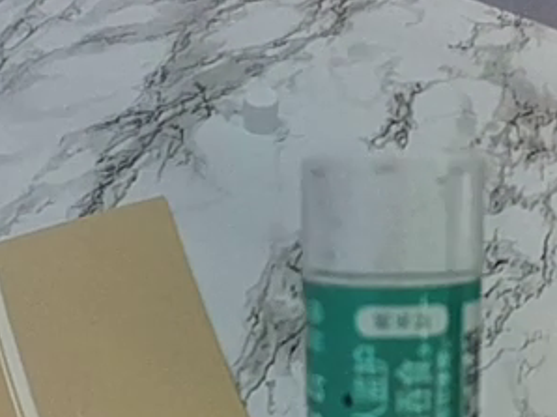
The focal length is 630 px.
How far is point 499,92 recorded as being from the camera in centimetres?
40.9

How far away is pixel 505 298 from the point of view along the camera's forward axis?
28.8 centimetres

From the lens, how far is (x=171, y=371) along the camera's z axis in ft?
0.846

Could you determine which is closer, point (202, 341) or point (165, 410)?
point (165, 410)

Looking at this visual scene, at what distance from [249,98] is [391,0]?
0.179 meters

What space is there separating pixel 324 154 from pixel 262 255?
81 mm

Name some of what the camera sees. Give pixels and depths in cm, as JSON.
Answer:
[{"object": "white cap", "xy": [393, 221], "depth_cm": 5.6}]

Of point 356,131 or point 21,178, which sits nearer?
point 21,178

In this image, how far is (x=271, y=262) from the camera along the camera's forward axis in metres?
0.300

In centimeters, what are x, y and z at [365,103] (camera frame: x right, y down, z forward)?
(5.3, -6.6, 39.0)

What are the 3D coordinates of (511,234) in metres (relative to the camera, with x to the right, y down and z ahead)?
(0.122, 0.013, 0.317)

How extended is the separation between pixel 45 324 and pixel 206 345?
2.99 inches

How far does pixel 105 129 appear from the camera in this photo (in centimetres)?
36.7

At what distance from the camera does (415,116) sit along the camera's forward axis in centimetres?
38.3

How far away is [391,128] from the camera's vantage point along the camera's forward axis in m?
0.374

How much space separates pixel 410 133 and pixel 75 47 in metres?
0.242

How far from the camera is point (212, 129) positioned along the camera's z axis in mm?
367

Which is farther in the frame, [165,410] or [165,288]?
[165,288]
